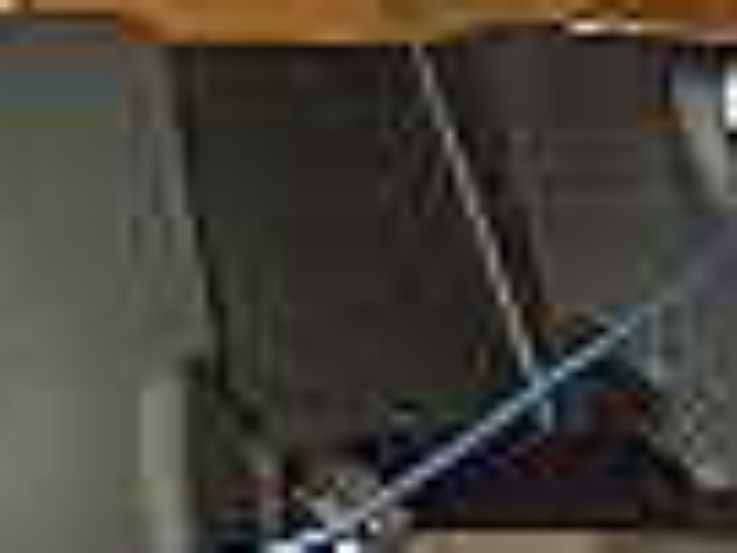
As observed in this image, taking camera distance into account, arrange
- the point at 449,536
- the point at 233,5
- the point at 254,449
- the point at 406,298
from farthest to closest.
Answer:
1. the point at 233,5
2. the point at 406,298
3. the point at 254,449
4. the point at 449,536

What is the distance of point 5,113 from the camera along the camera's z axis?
0.440 meters

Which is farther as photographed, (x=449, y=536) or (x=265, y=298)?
(x=265, y=298)

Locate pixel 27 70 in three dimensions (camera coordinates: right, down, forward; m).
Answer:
(-0.163, -0.100, 0.452)

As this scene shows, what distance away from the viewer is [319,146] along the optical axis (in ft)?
1.814

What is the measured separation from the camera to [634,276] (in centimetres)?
58.0

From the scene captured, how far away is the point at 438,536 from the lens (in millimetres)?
348

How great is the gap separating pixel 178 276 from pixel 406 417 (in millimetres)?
142

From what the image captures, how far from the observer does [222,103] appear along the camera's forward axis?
0.531 m

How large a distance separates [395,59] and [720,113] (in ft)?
0.651

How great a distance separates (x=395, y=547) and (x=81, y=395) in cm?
14.9

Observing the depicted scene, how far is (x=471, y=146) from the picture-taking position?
58.7 cm

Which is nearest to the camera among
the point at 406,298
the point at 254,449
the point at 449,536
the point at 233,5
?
the point at 449,536

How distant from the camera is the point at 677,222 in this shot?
60.8 centimetres

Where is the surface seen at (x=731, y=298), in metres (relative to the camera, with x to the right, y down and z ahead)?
(0.198, 0.013, 0.607)

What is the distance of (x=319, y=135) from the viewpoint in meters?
0.555

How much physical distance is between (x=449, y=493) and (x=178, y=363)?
134 millimetres

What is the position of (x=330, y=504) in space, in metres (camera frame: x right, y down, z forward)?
(-0.015, 0.087, 0.378)

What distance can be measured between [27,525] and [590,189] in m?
0.361

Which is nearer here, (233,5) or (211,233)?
(211,233)

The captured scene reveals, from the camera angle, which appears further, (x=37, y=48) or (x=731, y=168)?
(x=731, y=168)

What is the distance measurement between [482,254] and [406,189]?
55mm

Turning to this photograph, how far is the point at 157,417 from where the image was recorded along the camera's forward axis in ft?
1.378
